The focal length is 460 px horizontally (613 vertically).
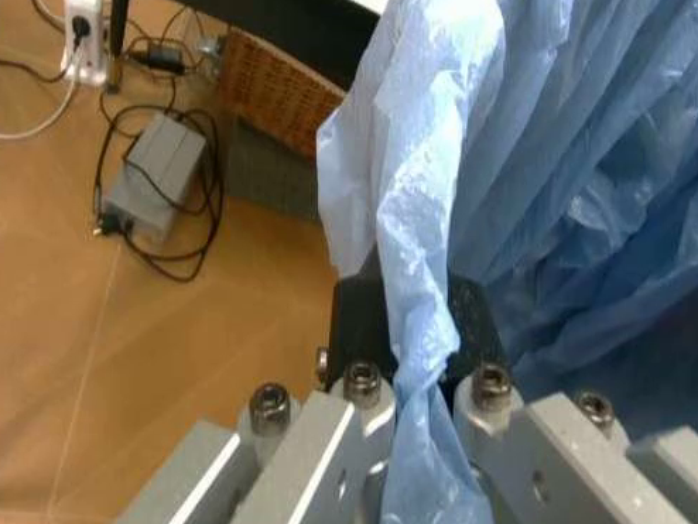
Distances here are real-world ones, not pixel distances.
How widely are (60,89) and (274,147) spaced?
0.52m

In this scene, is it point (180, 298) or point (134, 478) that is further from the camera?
point (180, 298)

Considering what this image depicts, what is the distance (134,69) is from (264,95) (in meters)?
0.42

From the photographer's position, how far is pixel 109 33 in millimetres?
1139

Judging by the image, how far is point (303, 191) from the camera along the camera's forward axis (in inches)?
46.71

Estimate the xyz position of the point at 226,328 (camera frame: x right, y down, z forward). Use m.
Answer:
(-0.264, 0.108, 1.000)

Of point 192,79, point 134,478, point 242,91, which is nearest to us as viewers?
point 134,478

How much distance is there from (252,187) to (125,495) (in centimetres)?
60.4

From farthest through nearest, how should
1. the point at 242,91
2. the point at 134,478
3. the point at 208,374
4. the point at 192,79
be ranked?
the point at 192,79 → the point at 242,91 → the point at 208,374 → the point at 134,478

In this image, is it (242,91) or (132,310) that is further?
(242,91)

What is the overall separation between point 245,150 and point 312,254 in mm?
255

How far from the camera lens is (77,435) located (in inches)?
31.43

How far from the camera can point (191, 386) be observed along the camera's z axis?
91.1cm

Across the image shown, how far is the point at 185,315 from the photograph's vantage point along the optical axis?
0.98m

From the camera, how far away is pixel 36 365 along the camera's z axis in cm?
82.5

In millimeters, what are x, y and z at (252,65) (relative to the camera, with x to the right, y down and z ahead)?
(-215, -326, 1028)

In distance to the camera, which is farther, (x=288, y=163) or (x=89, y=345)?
(x=288, y=163)

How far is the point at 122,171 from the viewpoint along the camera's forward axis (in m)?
1.03

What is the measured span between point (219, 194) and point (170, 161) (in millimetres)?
128

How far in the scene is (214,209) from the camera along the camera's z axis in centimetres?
113.1

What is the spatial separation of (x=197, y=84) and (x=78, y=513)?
88.0 cm

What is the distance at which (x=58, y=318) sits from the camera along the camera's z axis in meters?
0.88

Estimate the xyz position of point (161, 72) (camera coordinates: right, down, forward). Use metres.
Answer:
(-0.514, -0.389, 1.277)
